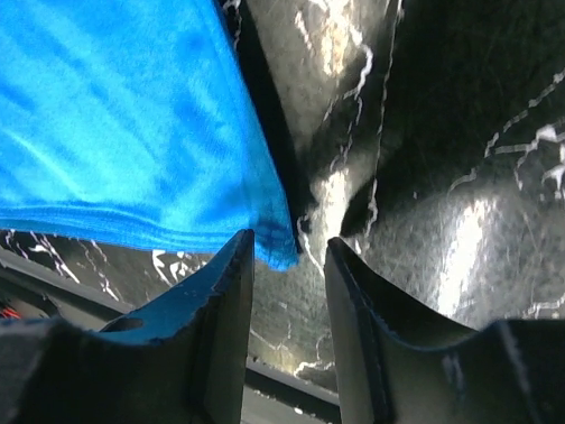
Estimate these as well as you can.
how far the blue napkin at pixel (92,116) from gripper fingers
Answer in millimetres. Return JSON.
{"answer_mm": 88}
